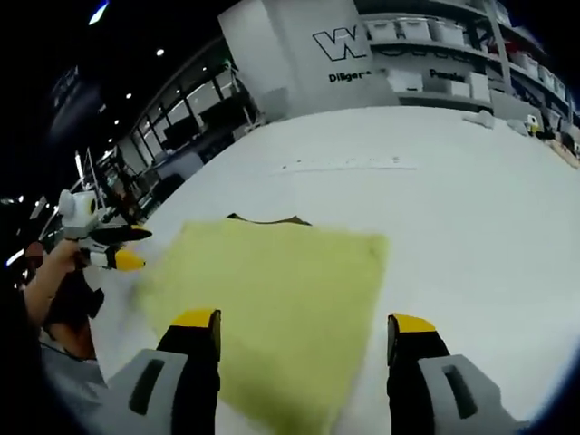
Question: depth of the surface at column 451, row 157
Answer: Roughly 27 centimetres.

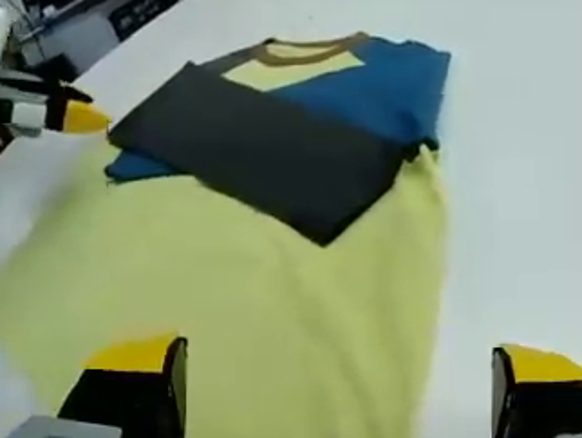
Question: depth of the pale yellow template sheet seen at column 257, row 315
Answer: Roughly 20 centimetres.

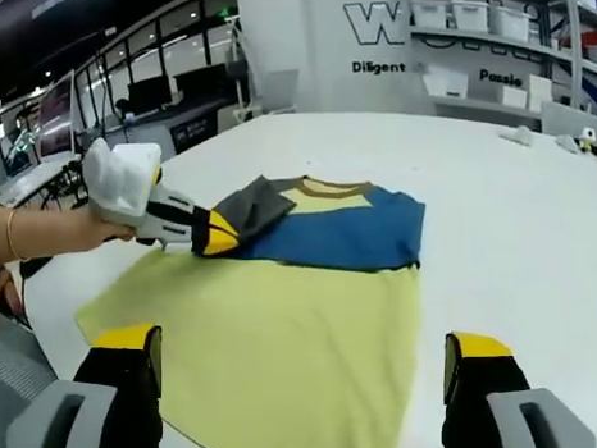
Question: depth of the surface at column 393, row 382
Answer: Roughly 18 centimetres.

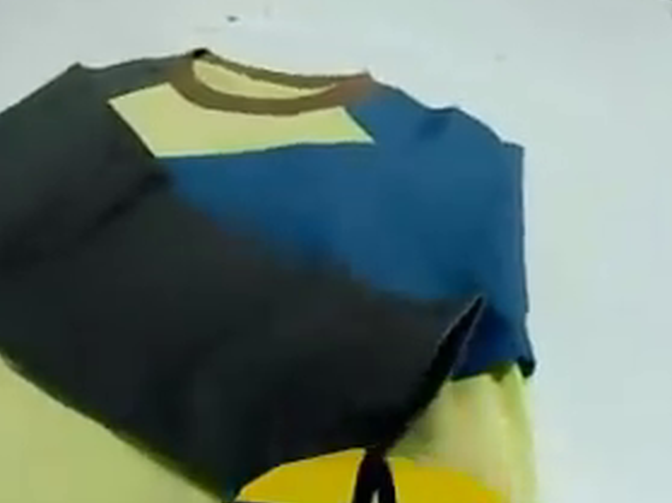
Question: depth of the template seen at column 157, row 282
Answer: Roughly 18 centimetres.

